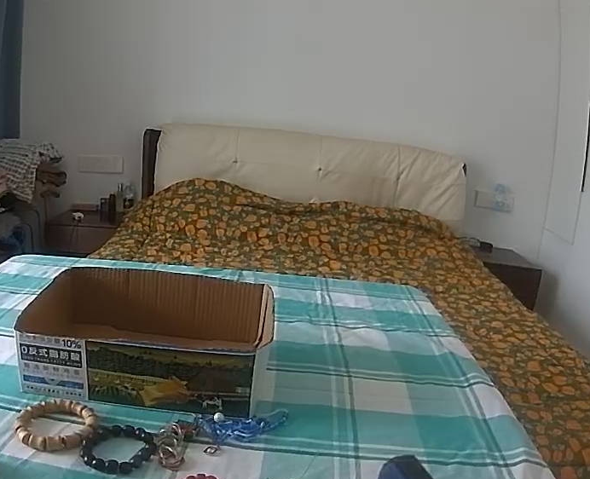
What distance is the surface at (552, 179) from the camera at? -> It's roughly 2.861 meters from the lens.
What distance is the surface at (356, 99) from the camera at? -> It's roughly 2.742 meters from the lens.
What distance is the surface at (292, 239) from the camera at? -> It's roughly 2.366 meters from the lens.
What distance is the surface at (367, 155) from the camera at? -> It's roughly 2.676 meters from the lens.
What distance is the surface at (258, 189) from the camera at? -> It's roughly 2.638 meters from the lens.
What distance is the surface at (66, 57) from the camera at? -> It's roughly 2.620 meters from the lens.
